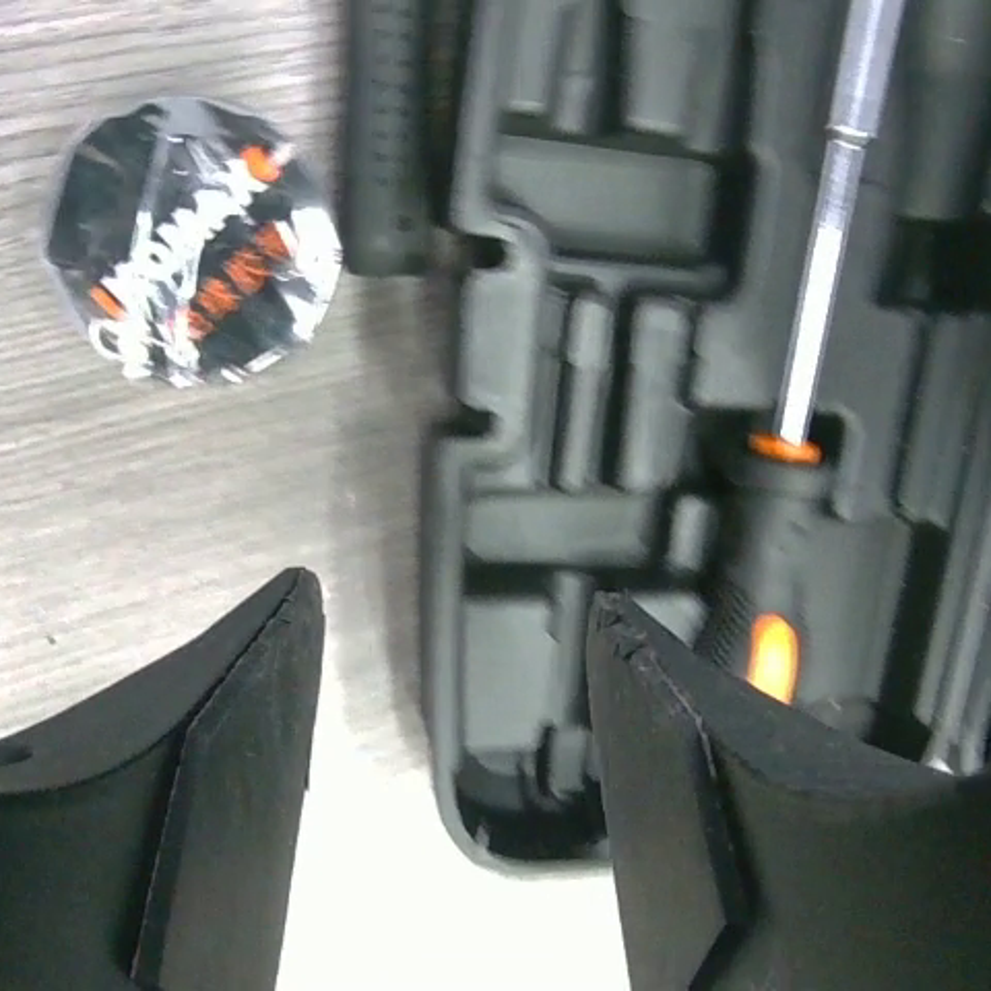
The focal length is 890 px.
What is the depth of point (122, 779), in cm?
6.6
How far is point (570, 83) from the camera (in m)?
0.18
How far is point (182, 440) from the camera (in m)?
0.19
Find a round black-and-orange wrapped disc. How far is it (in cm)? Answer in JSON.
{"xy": [197, 246], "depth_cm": 16.6}
